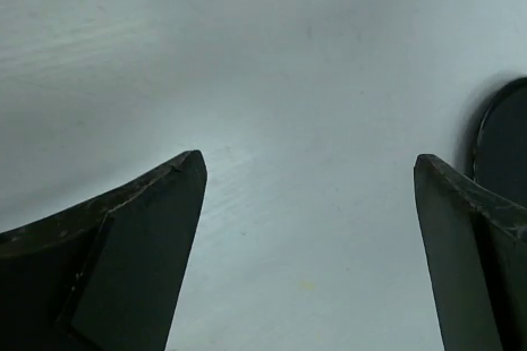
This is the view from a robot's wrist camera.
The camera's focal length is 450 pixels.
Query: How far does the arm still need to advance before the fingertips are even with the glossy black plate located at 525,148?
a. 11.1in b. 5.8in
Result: b
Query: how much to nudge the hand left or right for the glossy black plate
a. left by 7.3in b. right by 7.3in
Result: b
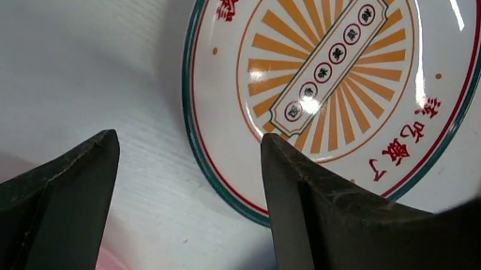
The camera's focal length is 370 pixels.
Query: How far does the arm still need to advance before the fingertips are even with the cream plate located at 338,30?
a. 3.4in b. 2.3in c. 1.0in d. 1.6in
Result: a
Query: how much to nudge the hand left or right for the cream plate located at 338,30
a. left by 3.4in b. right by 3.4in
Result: b
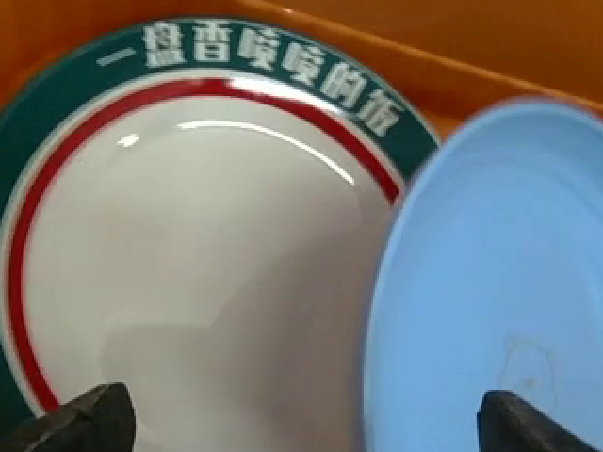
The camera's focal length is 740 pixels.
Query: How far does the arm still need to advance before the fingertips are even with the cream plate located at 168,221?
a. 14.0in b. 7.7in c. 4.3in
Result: c
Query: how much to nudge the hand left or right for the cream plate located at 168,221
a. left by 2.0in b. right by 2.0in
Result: a
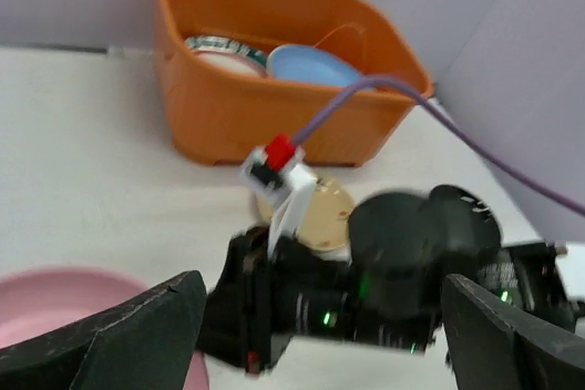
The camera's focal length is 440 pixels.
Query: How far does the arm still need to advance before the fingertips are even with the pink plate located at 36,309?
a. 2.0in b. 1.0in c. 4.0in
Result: c
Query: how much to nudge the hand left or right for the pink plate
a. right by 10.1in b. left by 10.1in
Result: b
